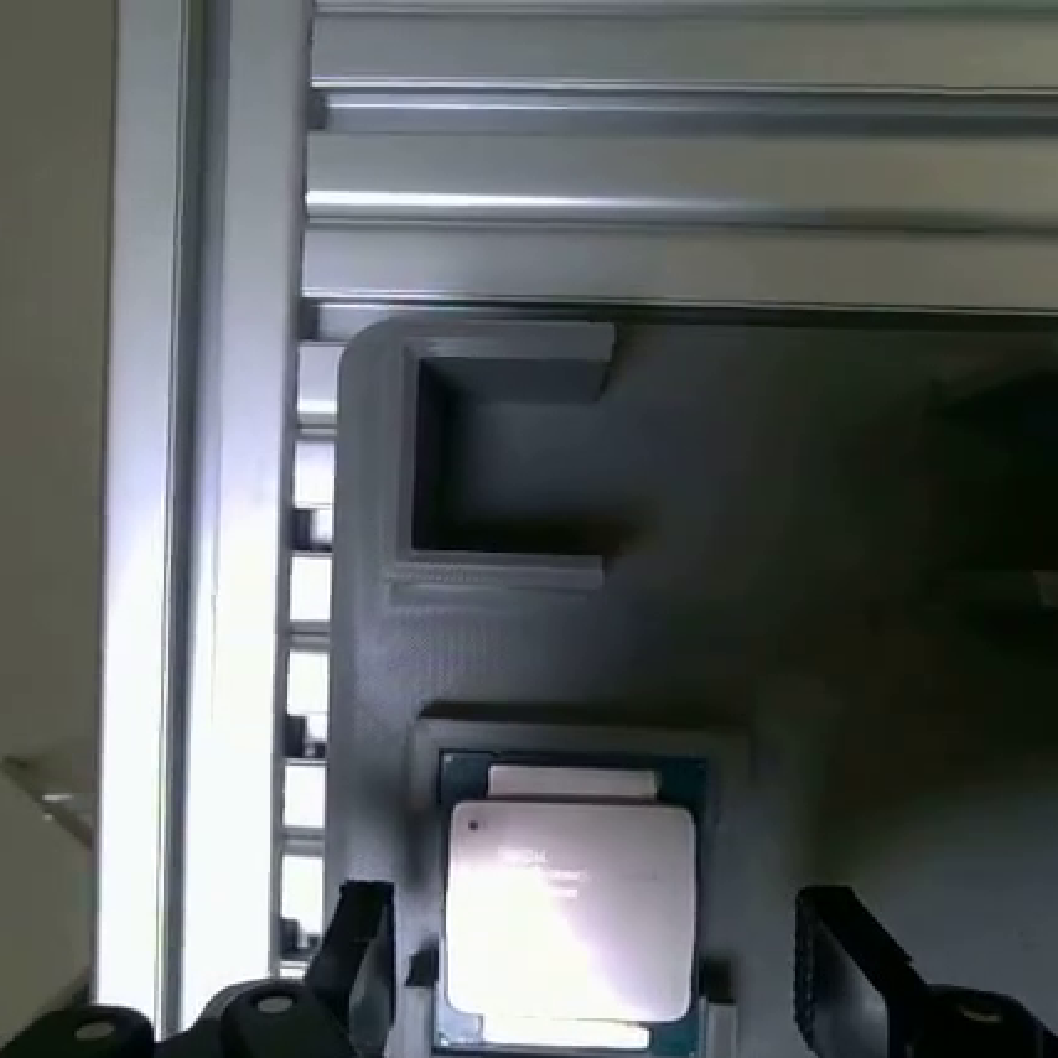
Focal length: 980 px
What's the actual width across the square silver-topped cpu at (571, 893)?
~4.1 centimetres.
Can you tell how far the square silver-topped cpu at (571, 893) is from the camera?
~16.1 centimetres.
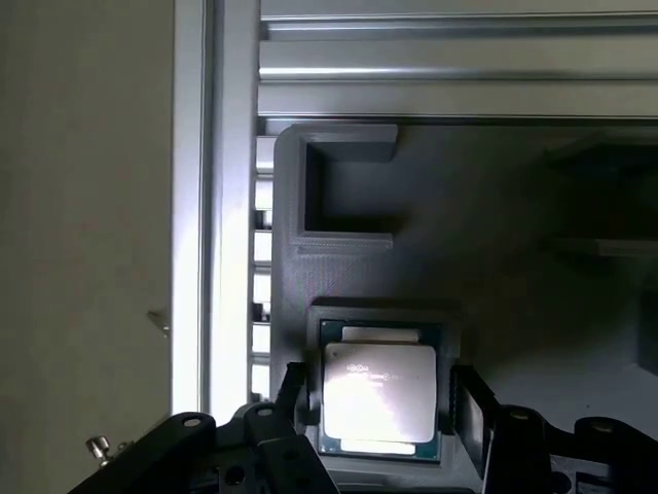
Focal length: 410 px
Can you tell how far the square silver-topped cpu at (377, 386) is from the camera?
~14.8 centimetres.
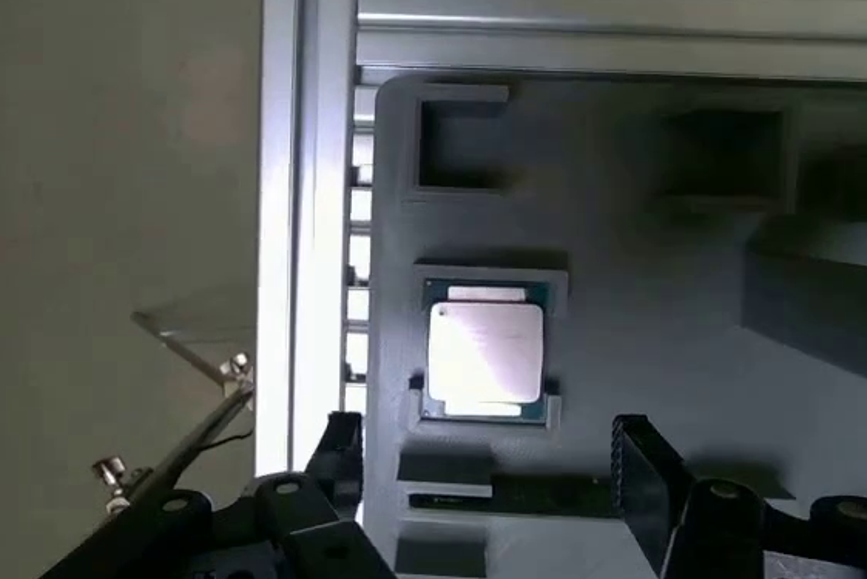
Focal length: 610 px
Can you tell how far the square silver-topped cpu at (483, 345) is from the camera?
~22.0 centimetres.
